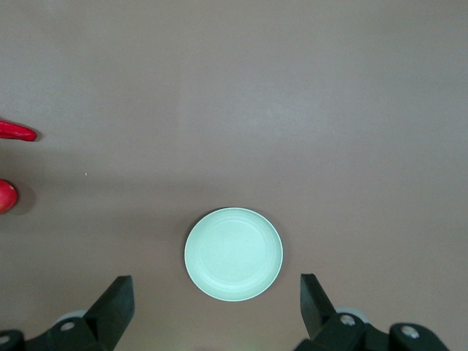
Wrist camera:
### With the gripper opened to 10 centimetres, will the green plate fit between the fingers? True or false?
False.

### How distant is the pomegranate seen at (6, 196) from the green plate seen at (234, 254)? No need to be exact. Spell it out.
Fifty centimetres.

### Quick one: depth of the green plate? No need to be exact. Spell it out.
Sixty-six centimetres.

